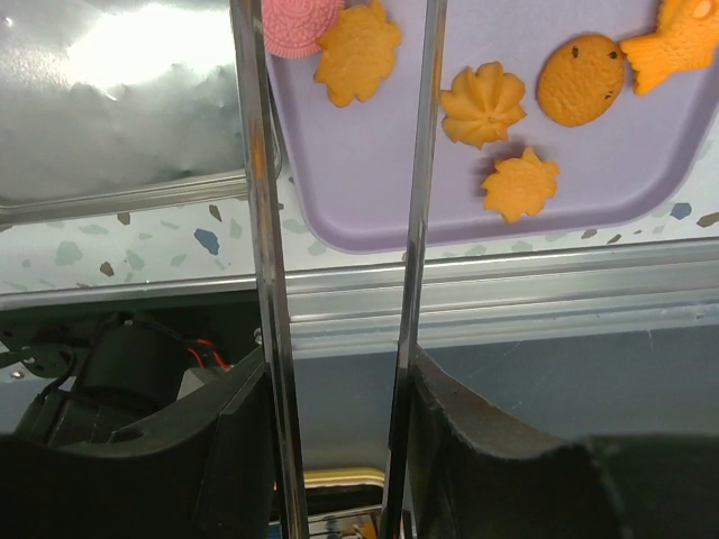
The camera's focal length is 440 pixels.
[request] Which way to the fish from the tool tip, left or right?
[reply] Right
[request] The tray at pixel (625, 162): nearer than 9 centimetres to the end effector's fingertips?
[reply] No
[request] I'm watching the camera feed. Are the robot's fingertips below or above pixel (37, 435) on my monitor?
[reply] Above
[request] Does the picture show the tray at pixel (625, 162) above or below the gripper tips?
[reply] Above
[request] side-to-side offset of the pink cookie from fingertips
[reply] Left: 2.1 centimetres
